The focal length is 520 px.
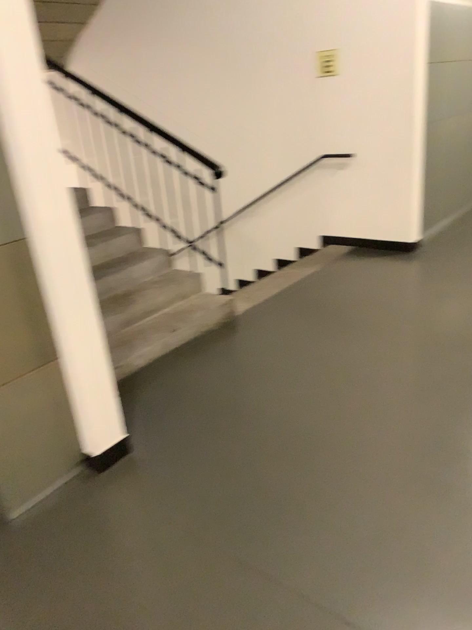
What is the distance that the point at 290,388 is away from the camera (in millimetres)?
2840

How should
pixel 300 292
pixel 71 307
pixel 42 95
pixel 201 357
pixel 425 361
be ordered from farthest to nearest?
pixel 300 292, pixel 201 357, pixel 425 361, pixel 71 307, pixel 42 95

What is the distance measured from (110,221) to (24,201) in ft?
7.68

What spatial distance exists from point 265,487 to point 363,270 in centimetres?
278

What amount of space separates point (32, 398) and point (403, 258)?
11.9ft

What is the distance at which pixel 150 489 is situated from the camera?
2.19m

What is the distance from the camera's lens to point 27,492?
213 cm

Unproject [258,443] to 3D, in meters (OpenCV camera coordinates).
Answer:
(0.11, 0.62, 2.42)

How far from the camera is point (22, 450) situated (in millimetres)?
2078

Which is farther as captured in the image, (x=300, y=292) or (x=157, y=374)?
(x=300, y=292)

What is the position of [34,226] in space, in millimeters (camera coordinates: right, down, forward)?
(-748, -304, 1946)

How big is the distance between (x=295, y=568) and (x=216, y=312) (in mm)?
2160

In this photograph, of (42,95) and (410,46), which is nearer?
(42,95)

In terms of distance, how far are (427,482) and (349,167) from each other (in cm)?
354

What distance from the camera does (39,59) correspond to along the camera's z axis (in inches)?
69.6

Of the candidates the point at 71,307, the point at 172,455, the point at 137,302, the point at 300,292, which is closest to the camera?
the point at 71,307

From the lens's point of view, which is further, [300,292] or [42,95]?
[300,292]

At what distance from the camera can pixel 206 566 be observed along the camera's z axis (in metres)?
1.80

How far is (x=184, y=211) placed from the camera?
4.04 meters

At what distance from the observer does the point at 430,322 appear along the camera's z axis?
135 inches

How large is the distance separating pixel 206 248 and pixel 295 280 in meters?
0.87

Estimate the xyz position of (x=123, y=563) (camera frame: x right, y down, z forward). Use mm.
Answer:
(-398, 907, 1854)

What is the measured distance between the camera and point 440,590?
5.37 ft
